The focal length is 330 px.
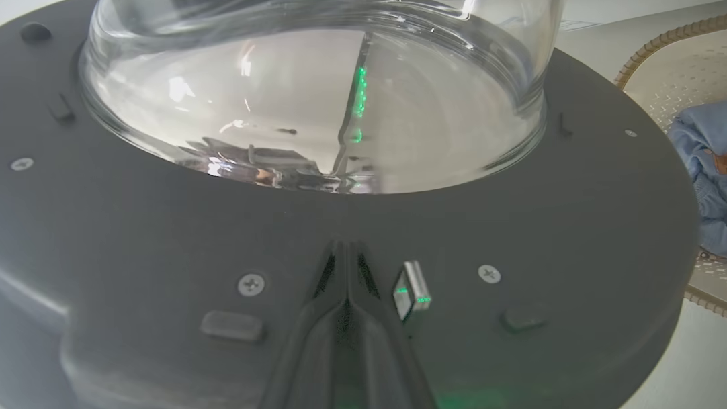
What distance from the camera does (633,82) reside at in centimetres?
35.5

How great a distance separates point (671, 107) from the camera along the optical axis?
0.37m

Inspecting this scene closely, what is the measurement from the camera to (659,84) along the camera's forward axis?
359 millimetres

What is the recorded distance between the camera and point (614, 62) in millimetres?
497

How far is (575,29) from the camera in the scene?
0.52 metres

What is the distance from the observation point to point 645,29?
0.45 meters

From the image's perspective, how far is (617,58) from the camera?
0.49 meters

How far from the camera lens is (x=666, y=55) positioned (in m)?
0.33
